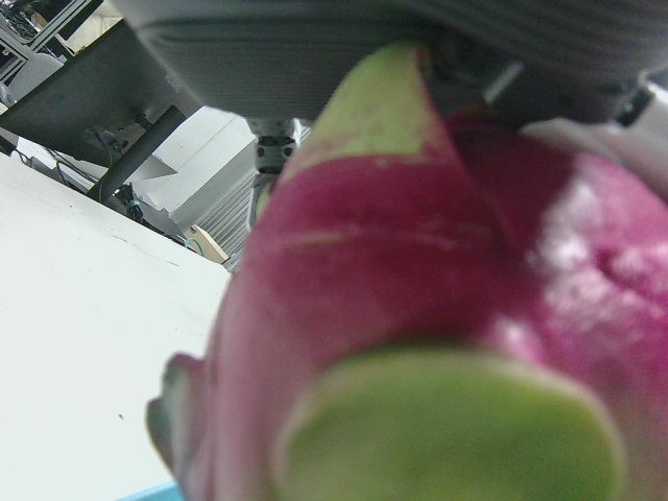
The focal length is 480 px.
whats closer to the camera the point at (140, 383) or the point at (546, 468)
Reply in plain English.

The point at (546, 468) is closest.

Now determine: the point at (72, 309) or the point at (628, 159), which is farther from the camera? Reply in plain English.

The point at (72, 309).

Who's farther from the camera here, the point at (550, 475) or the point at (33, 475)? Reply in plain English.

Probably the point at (33, 475).

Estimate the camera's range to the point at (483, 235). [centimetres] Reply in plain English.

It's 7.0 centimetres away.

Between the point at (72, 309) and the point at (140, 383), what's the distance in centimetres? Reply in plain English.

About 10.4 centimetres, straight-line.

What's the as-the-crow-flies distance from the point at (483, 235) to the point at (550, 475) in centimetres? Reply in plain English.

approx 3.5 centimetres

